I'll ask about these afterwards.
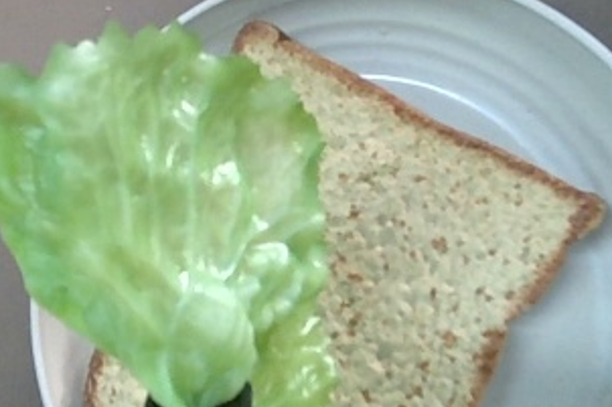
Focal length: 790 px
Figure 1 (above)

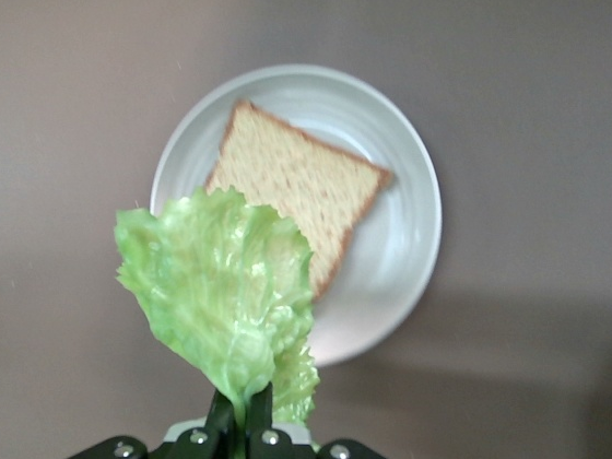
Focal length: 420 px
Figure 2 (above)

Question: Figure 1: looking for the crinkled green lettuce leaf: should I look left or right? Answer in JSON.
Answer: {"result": "left"}

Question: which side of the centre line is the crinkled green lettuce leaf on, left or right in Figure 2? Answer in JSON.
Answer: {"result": "left"}

